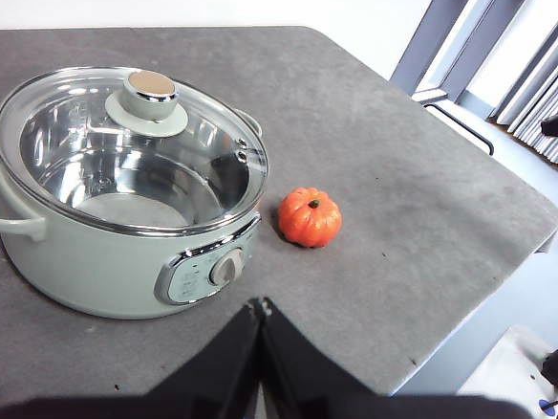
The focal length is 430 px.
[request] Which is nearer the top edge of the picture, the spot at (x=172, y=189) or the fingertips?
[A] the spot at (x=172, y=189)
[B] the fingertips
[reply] A
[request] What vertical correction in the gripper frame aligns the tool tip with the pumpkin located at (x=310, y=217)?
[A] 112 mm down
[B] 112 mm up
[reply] A
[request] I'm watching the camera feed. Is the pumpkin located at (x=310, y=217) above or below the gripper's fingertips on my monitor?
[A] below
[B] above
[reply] B
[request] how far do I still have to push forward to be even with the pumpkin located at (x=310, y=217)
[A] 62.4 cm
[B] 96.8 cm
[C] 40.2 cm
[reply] C
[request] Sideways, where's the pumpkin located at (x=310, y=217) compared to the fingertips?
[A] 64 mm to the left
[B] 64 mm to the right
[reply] B
